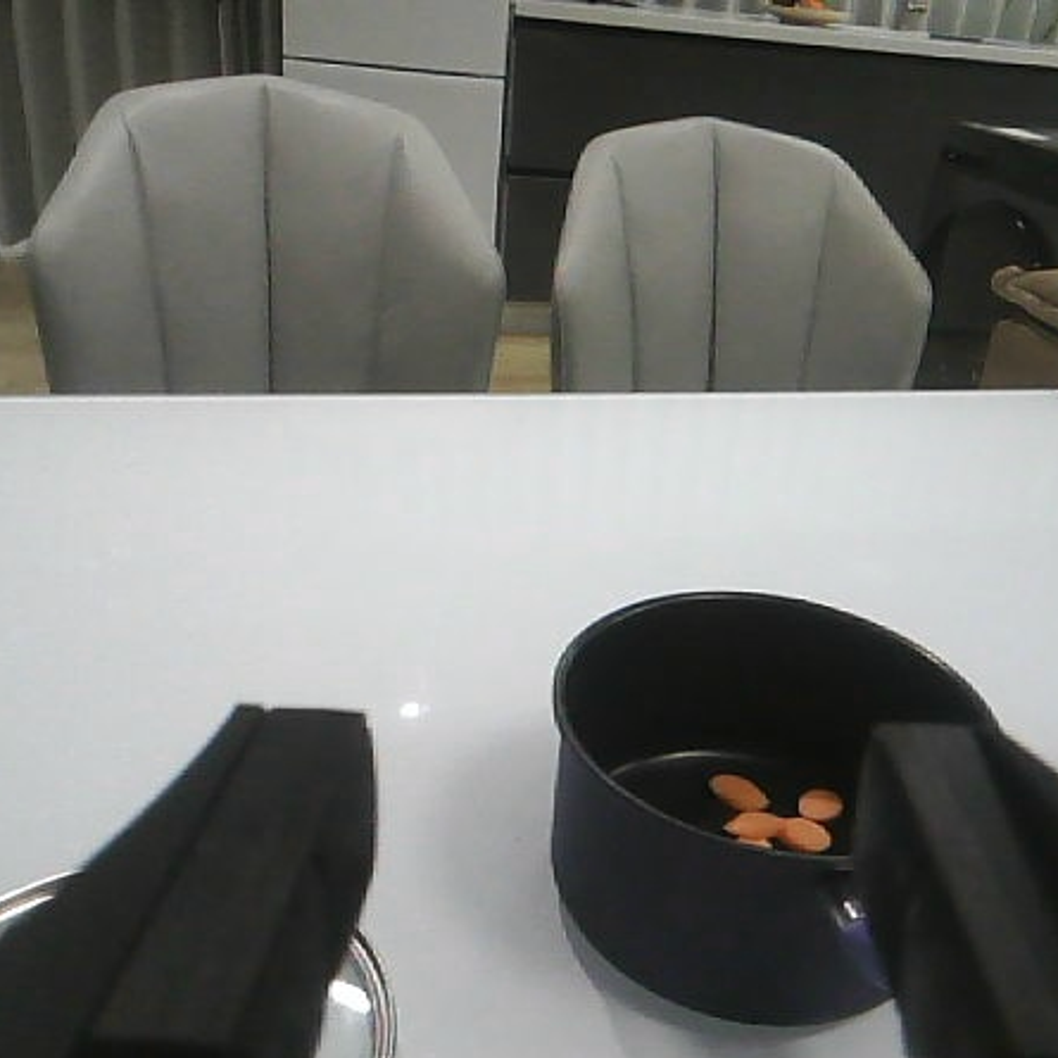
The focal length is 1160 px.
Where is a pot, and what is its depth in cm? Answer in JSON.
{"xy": [681, 690], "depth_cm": 52.0}
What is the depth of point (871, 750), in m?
0.110
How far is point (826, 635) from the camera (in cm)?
49.7
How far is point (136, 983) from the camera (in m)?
0.075
